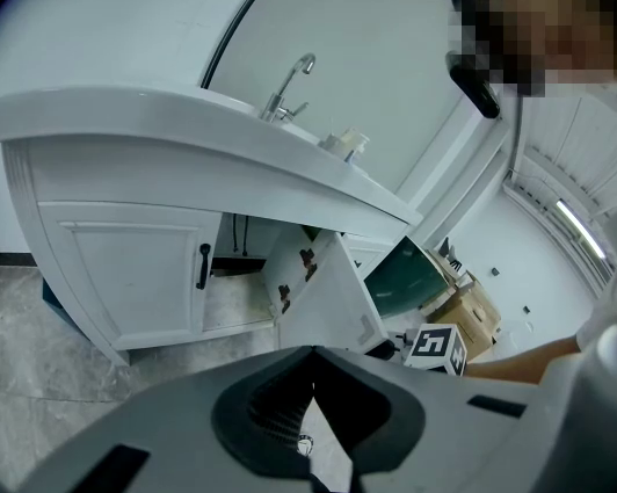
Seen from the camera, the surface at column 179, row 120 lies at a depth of 0.130m.
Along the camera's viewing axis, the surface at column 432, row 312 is 1.872m out.
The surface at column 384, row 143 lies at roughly 1.059m from the camera.
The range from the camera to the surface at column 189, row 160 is 0.183m.
